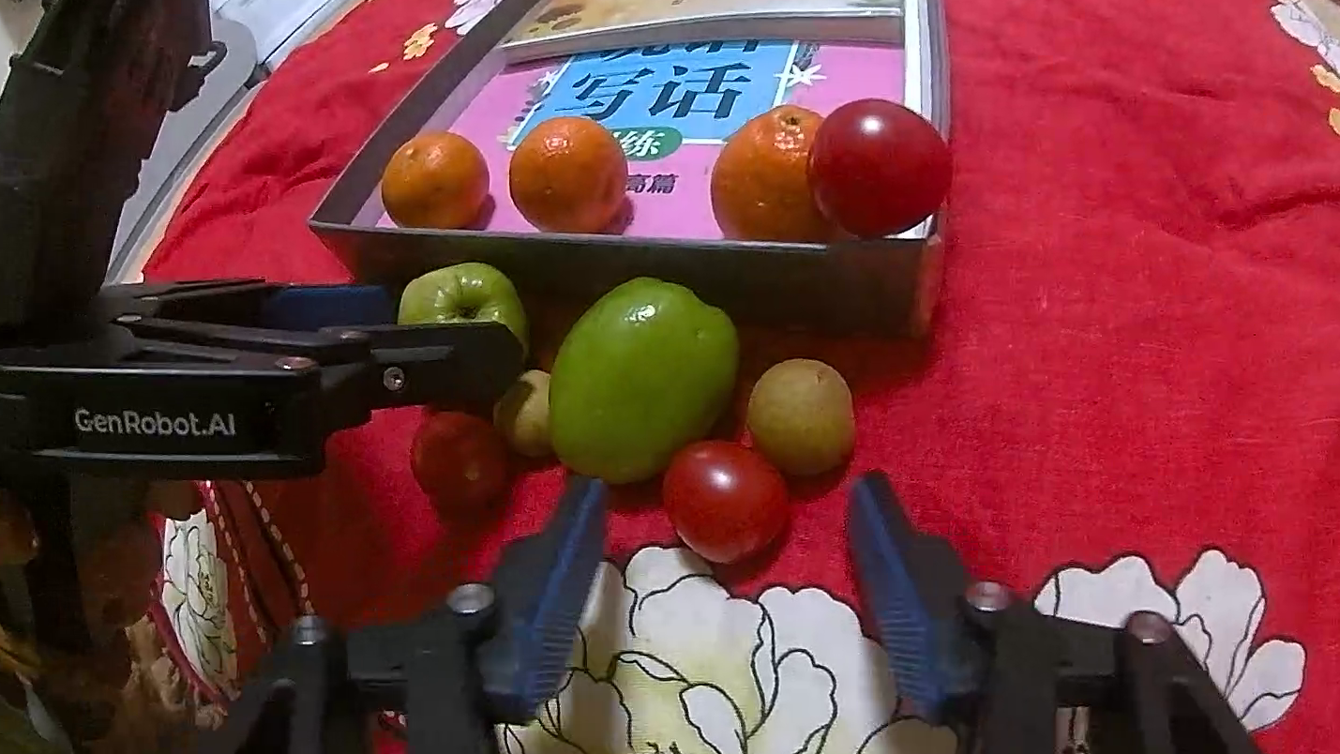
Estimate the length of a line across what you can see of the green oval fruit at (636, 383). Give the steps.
True size ~ 4.0 cm
Opposite edges: (566, 338), (708, 429)
Size in the image = sqrt((708 - 566)**2 + (429 - 338)**2) = 169 px
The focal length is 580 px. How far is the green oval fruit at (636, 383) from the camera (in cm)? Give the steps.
Depth = focal length * true size / size in the image = 580 * 4.0 / 169 = 13.7 cm
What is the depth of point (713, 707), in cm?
10.6
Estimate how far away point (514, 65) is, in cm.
27.0
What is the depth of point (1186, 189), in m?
0.153
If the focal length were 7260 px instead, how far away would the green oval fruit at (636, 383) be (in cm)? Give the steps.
Depth = focal length * true size / size in the image = 7260 * 4.0 / 169 = 171.8 cm
